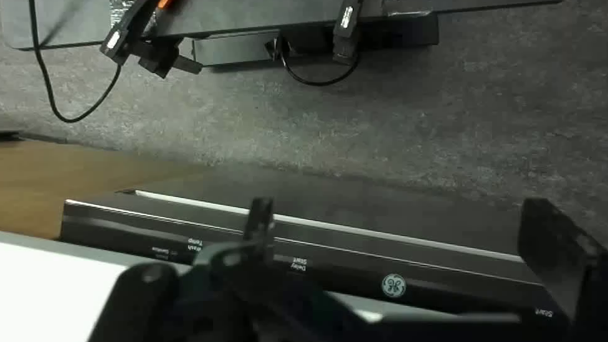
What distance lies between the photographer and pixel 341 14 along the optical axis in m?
0.412

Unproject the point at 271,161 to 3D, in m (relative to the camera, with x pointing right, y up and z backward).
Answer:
(-0.083, 0.024, -1.161)

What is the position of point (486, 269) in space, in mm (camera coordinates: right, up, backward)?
(156, -84, -392)

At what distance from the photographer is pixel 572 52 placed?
1.022 meters

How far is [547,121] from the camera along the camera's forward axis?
1.041 m

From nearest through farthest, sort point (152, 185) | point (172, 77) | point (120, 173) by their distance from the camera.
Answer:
1. point (152, 185)
2. point (120, 173)
3. point (172, 77)

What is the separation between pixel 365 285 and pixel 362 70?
0.799m

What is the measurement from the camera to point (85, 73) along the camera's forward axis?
1.289 meters

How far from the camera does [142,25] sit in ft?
1.494

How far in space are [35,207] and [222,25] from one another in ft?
1.049

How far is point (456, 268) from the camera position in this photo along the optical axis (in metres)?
0.384

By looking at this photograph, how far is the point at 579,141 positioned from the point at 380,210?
64.9 centimetres

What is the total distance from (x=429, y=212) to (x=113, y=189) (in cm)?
48.9

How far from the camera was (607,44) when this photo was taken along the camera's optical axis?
39.76 inches

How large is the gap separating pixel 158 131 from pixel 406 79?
65.3cm

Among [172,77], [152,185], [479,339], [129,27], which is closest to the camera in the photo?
[479,339]

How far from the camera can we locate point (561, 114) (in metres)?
1.036

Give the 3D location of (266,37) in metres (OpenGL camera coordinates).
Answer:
(-0.093, 0.335, -1.137)

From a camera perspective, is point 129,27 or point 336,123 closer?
point 129,27

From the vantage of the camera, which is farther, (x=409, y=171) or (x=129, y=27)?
(x=409, y=171)

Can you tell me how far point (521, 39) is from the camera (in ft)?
3.404

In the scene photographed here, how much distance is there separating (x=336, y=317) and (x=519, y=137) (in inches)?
42.78

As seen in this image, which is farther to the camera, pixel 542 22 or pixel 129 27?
pixel 542 22
